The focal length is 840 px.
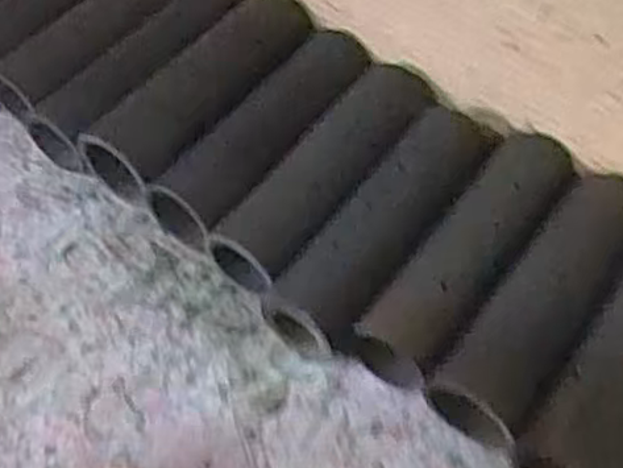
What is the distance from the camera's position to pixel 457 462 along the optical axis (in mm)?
449

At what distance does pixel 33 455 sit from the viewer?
1.536 feet

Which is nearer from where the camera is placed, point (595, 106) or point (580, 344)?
point (580, 344)

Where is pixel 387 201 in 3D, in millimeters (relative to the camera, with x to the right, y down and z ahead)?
(46, -20, 504)

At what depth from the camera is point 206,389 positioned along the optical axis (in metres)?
0.487

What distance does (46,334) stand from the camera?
20.32 inches

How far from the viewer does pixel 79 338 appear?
0.514m

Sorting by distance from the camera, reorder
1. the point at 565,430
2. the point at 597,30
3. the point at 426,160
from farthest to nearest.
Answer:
1. the point at 426,160
2. the point at 597,30
3. the point at 565,430

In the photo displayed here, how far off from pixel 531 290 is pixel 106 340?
0.252 m

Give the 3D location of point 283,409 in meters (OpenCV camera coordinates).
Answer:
(-0.015, 0.099, 0.478)

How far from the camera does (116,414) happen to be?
0.480 metres

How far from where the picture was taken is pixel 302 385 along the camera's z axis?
48.6 cm

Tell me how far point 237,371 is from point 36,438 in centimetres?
11.5

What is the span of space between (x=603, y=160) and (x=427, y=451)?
20.6cm

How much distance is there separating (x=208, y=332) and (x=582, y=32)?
278 millimetres

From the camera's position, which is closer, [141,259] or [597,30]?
[597,30]

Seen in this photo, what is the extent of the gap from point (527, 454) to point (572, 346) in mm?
67

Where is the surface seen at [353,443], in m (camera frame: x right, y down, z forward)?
(0.023, 0.116, 0.465)

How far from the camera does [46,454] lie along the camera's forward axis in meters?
0.468

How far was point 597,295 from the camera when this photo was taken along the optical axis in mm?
461

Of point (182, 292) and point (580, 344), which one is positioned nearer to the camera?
point (580, 344)

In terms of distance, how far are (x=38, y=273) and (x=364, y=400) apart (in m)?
0.222

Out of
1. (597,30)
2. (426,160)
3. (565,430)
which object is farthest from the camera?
(426,160)
